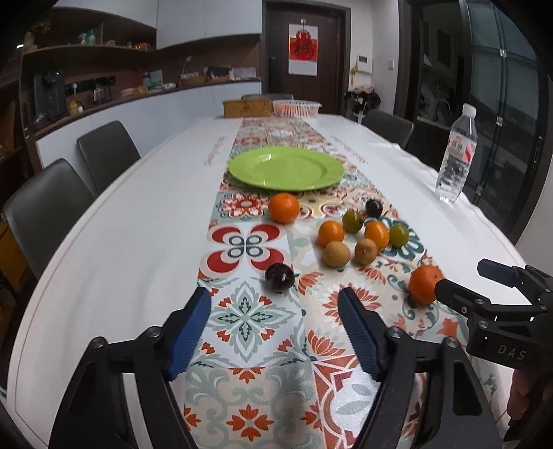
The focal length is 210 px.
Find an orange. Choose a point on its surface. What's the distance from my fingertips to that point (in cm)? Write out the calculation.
Where the fingertips would meet: at (273, 290), depth: about 13.1 cm
Orange: at (283, 204), depth: about 25.9 cm
Ahead = object depth - fingertip depth = 25.9 - 13.1 = 12.8 cm
Right of the fingertips: about 1.1 cm
Down from the fingertips: about -7.1 cm
Distance = sqrt(ahead^2 + right^2 + down^2) = sqrt(12.8^2 + 1.1^2 + (-7.1)^2) = 14.7 cm
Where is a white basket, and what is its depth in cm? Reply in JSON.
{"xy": [285, 108], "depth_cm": 96.1}
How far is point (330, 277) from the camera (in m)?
0.210
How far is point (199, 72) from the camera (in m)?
1.639
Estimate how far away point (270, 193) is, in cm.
33.8
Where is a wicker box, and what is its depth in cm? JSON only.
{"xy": [252, 106], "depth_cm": 95.6}
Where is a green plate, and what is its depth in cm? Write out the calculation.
Location: (287, 169)
Edge pixels: (228, 166), (343, 171)
Size in pixels = sqrt((343 - 228)^2 + (171 - 166)^2) = 115 px
Actual size: about 21.3 cm
Depth = focal length * actual size / size in pixels = 210 * 21.3 / 115 = 38.9 cm
